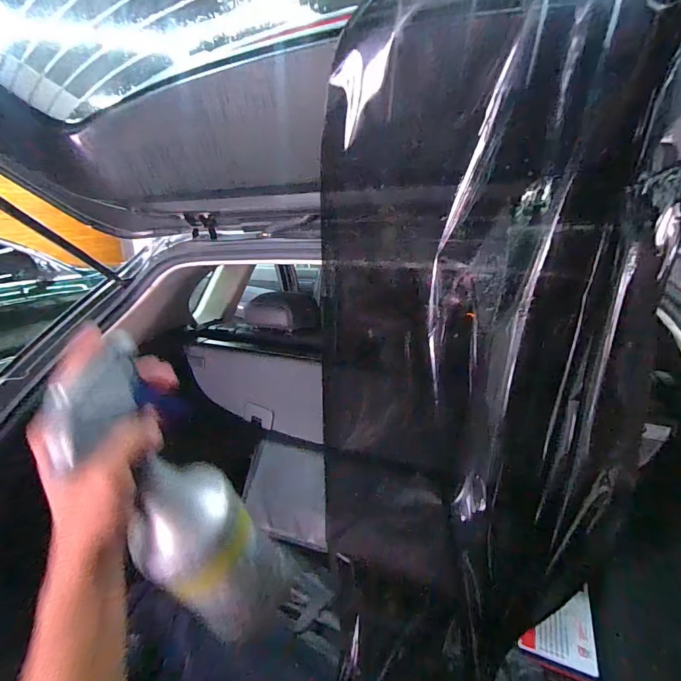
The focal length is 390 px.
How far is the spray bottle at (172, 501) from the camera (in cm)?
32.5
